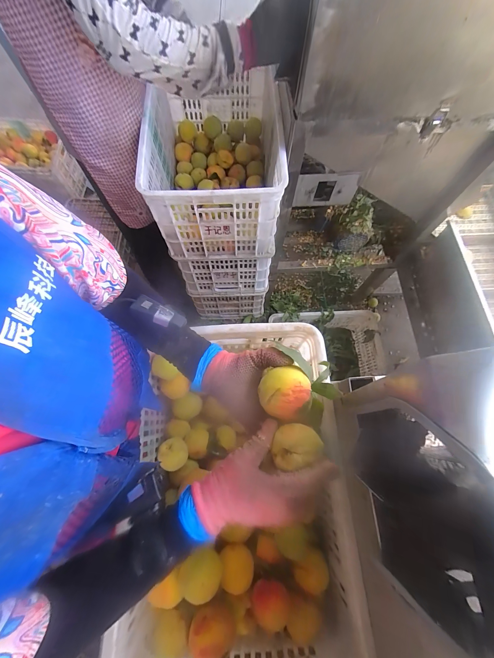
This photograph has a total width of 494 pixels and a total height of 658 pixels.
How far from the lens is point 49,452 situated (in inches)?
7.35

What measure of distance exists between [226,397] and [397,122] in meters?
0.713

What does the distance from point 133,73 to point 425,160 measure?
2.531 ft

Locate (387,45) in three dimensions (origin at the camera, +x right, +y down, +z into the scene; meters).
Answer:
(0.259, -0.522, 0.473)

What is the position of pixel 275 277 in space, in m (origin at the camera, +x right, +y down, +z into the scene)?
(0.179, -0.324, 1.633)

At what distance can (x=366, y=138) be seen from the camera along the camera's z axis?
2.032 ft

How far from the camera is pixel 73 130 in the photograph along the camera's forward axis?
2.047ft

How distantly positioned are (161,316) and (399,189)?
0.939 m

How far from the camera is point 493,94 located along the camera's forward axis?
0.573m

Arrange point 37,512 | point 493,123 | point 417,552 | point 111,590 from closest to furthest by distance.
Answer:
point 37,512 → point 111,590 → point 417,552 → point 493,123

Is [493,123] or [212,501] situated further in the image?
[493,123]

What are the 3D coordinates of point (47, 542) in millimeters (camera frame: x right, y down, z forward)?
(-163, 174, 210)

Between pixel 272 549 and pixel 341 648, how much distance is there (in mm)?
145

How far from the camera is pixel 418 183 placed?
32.51 inches

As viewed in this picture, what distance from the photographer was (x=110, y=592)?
10.20 inches

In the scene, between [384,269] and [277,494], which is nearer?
[277,494]

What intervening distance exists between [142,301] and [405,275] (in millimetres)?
1335

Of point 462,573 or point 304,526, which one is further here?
point 304,526

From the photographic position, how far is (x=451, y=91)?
1.854 ft

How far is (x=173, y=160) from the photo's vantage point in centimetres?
87.0

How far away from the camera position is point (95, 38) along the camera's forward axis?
0.429 m

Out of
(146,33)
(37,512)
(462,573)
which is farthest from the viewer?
(146,33)

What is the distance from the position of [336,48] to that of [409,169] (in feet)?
1.484
